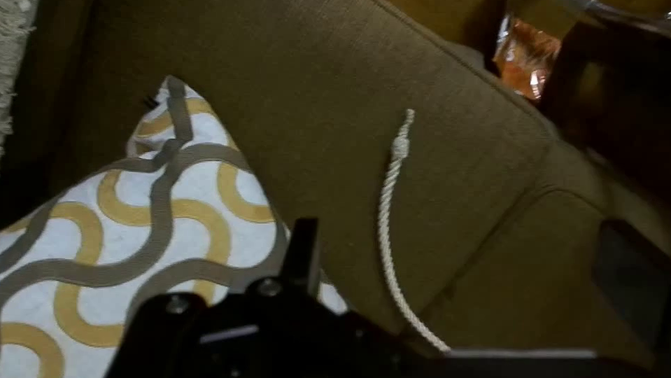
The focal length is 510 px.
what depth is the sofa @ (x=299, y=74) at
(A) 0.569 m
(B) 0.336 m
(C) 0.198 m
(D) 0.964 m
A
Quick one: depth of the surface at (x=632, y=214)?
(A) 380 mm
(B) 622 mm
B
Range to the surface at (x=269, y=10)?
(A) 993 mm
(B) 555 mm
B
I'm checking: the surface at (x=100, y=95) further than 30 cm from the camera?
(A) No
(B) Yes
B
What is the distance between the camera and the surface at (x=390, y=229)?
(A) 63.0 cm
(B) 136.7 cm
A
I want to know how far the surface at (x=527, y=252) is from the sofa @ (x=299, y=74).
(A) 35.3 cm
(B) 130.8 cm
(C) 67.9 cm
A
